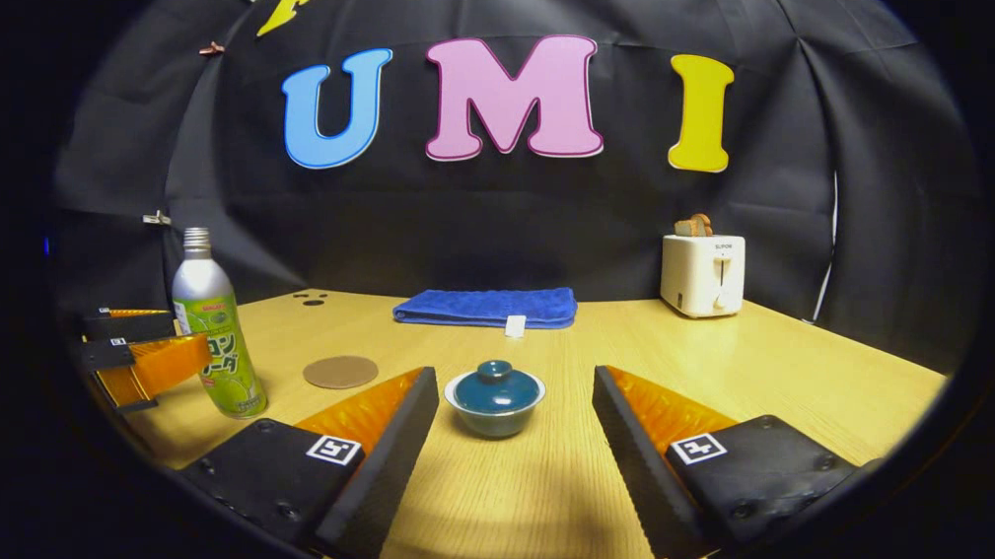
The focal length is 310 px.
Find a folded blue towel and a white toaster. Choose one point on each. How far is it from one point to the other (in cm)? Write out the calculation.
Folded blue towel: at (485, 307), depth ~ 61.4 cm
White toaster: at (702, 272), depth ~ 49.3 cm
Gap in the image plane ~ 40.5 cm
Depth gap = 61.4 - 49.3 = 12.1 cm
Total distance = sqrt(gap in the image plane**2 + depth gap**2) = sqrt(40.5**2 + 12.1**2) = 42.3 cm
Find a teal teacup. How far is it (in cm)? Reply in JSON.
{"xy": [494, 395], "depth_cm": 21.2}
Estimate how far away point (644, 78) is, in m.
0.564
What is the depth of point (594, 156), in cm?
63.2
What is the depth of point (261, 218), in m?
0.700
